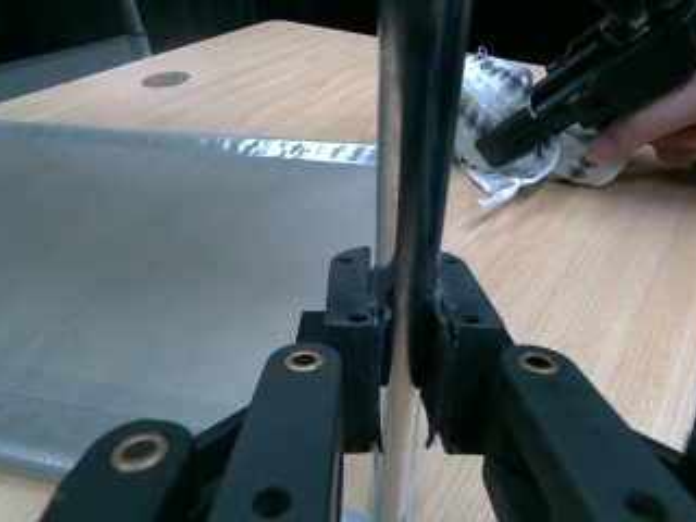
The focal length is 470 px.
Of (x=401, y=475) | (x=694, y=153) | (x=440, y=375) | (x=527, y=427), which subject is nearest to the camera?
(x=527, y=427)

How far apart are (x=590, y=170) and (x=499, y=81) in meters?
0.08

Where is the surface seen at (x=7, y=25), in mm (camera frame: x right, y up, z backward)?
(-1128, 782, -1555)

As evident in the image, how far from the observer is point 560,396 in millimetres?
64

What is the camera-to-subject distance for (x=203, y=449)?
0.209 ft

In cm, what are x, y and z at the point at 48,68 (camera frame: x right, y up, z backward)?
(-94.5, 60.8, -148.3)

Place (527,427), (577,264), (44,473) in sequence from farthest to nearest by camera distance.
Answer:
(577,264) > (44,473) > (527,427)

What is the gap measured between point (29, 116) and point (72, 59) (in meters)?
1.34

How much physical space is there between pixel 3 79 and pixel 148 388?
1.65 m

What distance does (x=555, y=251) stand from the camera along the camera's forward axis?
0.872ft

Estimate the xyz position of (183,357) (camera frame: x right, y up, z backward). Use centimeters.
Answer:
(-7.5, -4.4, -21.5)

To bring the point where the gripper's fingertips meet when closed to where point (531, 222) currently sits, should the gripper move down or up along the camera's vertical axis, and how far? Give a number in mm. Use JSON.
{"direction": "up", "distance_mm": 31}

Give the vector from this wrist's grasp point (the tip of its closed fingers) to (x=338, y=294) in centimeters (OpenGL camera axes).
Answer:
(-1.2, 0.1, 2.5)

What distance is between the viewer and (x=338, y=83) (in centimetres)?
47.7

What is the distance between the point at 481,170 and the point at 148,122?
0.29 m

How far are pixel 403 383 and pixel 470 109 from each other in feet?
0.87

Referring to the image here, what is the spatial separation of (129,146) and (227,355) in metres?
0.25

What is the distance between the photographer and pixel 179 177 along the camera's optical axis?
341 mm

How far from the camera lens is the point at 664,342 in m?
0.21

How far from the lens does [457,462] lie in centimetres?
17.4

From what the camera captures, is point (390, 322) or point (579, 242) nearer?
point (390, 322)

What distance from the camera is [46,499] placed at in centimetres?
16.8

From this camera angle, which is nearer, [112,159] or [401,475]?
[401,475]

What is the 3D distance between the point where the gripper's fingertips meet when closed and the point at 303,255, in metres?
0.16

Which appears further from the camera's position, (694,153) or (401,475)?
(694,153)

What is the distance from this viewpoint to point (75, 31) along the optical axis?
1603 millimetres

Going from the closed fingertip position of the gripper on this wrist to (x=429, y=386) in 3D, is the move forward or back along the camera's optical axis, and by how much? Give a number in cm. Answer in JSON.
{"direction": "back", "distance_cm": 2.5}
